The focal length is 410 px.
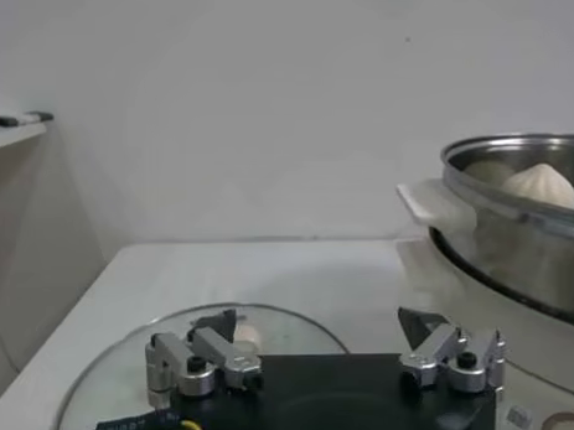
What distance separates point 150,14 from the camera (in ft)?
1.910

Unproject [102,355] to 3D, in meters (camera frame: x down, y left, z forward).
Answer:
(0.153, 0.202, 0.446)

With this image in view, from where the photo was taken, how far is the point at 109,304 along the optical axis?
540 millimetres

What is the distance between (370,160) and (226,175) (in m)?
0.238

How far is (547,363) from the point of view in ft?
0.891

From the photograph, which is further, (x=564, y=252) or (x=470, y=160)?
(x=470, y=160)

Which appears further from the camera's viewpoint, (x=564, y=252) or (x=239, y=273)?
(x=239, y=273)

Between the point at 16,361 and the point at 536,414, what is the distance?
2.947 feet

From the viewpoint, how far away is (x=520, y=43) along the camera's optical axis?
601mm

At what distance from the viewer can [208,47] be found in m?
0.600

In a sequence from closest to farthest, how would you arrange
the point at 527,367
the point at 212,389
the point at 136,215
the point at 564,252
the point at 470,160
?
the point at 212,389
the point at 564,252
the point at 527,367
the point at 470,160
the point at 136,215

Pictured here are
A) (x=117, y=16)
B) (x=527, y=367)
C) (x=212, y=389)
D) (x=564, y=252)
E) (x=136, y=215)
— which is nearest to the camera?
(x=212, y=389)

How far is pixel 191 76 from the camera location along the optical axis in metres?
0.615

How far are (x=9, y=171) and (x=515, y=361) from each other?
0.742m

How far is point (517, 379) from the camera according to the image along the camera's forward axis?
0.966 ft

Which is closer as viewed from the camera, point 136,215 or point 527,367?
point 527,367

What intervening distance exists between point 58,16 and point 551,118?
0.762 metres

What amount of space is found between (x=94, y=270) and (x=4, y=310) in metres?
0.198

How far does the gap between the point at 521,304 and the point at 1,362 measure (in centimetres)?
92.9

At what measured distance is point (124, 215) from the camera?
69.8 centimetres

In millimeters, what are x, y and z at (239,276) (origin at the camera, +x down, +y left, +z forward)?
(92, 70, 605)

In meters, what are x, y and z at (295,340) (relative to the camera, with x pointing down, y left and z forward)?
(0.144, -0.010, 0.466)

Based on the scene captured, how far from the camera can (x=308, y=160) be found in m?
0.668
